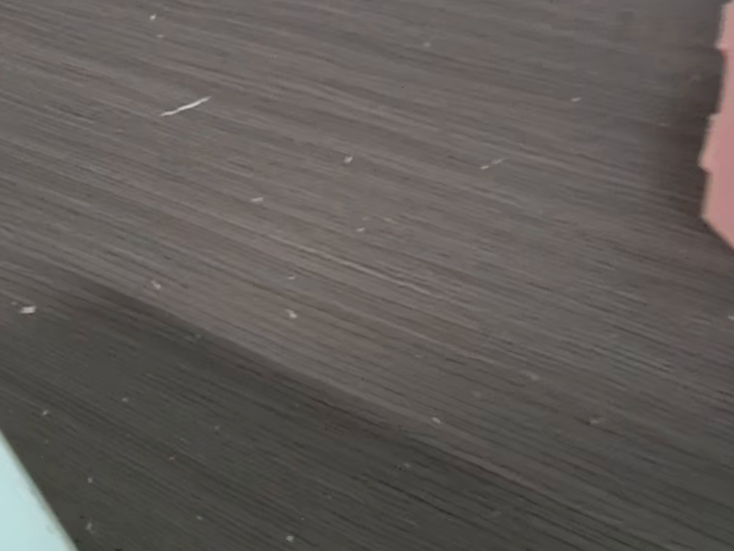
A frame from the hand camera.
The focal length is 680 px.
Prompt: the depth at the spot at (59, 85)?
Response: About 0.326 m.

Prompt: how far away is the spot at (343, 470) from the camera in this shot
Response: About 0.255 m.

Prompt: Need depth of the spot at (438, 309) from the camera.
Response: About 0.279 m.

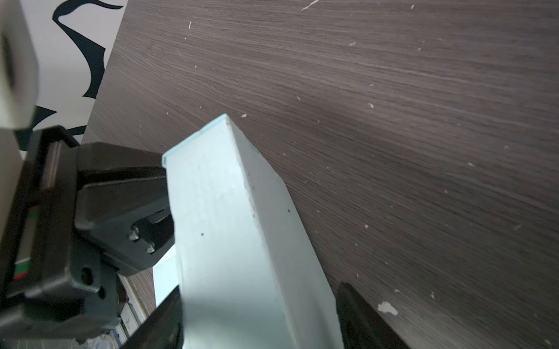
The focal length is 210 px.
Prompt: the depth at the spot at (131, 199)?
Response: About 0.097 m.

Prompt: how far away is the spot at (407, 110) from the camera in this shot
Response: About 0.153 m.

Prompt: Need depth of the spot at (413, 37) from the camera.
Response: About 0.157 m.

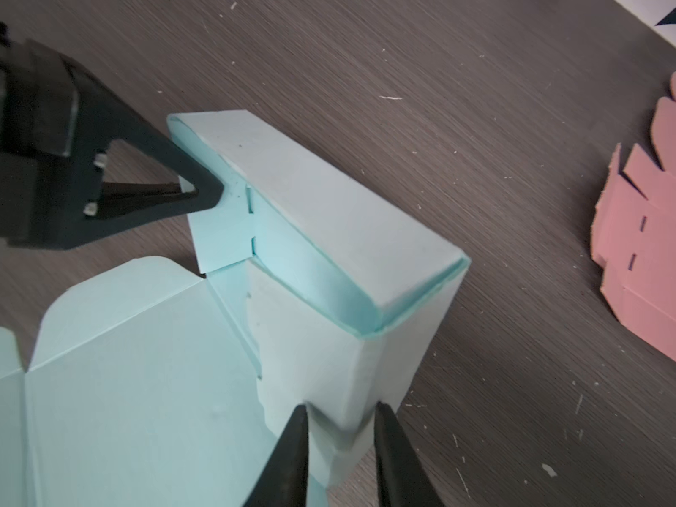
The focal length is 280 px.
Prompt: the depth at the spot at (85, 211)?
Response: About 0.124 m.

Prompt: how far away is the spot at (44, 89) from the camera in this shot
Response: About 0.088 m.

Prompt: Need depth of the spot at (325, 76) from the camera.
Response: About 0.289 m.

